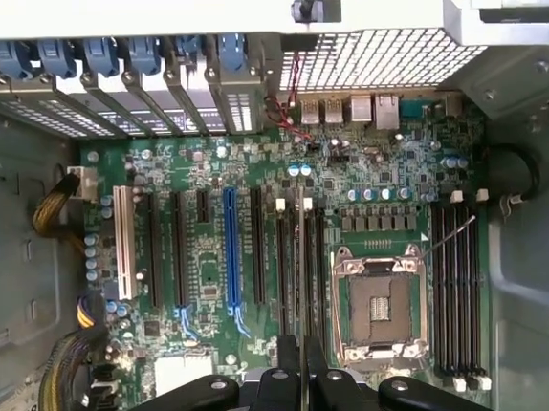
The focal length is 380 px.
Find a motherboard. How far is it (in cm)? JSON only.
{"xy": [341, 234], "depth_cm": 30.0}
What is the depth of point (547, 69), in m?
0.181
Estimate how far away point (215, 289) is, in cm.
29.9
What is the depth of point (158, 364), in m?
0.294
